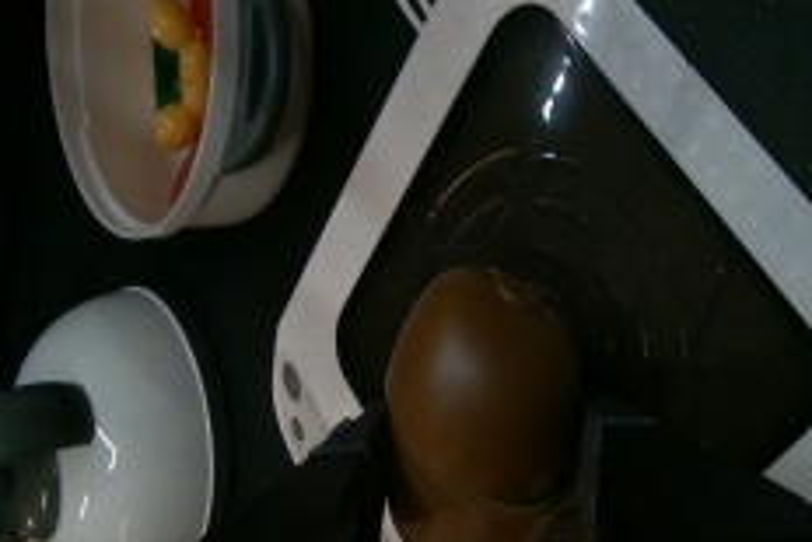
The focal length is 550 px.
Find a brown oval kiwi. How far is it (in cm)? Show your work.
Pixel: (481, 417)
Endpoints: (390, 424), (575, 424)
Size in the image = 575 - 390 = 185 px
Real size ≈ 4.2 cm
Distance = focal length * real size / size in the image = 550 * 4.2 / 185 = 12.5 cm
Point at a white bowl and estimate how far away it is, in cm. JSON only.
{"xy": [106, 487], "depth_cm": 24.7}
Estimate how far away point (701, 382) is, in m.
0.151
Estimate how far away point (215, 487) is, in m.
0.268
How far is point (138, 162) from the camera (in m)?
0.247
